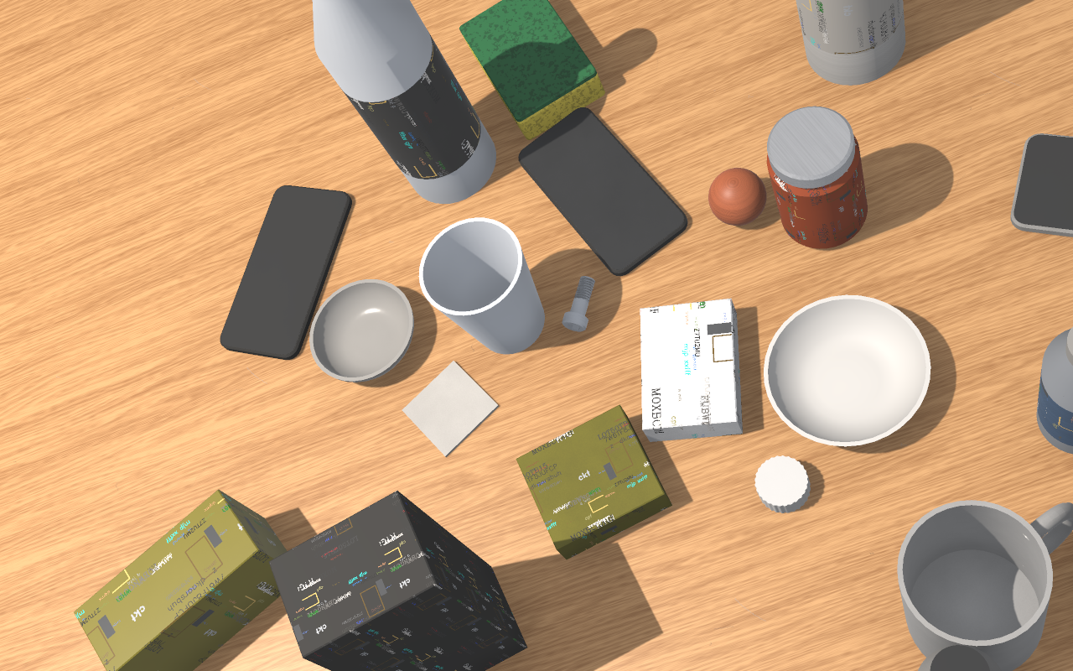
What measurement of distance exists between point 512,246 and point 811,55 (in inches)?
11.00

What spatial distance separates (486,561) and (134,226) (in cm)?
46.3

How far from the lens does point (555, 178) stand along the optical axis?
1.069m

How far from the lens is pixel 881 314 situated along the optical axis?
0.933m

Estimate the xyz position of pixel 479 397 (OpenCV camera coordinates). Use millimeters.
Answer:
(-43, 46, 1015)

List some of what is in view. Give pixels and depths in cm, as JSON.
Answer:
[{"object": "jar", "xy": [817, 177], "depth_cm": 89.7}, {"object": "bolt", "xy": [579, 305], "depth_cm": 100.8}]

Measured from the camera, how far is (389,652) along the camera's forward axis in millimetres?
827

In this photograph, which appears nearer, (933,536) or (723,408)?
(933,536)

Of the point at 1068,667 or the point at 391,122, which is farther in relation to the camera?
the point at 391,122

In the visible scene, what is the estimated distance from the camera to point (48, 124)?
4.149ft

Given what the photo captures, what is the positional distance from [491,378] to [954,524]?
36.2cm

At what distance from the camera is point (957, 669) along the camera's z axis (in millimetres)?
700

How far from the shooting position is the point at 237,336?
1.094 metres

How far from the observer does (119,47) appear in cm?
127.9

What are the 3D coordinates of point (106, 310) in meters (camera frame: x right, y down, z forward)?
(-0.368, -0.021, 1.155)

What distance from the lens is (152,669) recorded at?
95.7 cm

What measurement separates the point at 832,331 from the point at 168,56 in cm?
68.1

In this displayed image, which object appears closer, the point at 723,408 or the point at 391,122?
the point at 723,408
